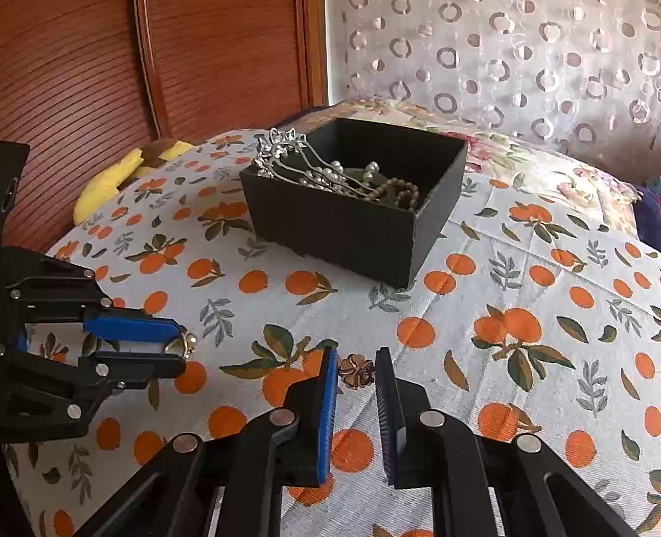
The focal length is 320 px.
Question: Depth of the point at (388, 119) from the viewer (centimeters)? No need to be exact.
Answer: 117 centimeters.

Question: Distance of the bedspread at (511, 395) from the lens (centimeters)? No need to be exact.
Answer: 13 centimeters.

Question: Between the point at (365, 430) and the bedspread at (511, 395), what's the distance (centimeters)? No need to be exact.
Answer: 8 centimeters.

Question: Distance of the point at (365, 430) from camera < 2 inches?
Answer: No.

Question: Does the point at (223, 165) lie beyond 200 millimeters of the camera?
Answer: Yes.

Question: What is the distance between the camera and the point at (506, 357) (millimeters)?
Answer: 147 millimeters.

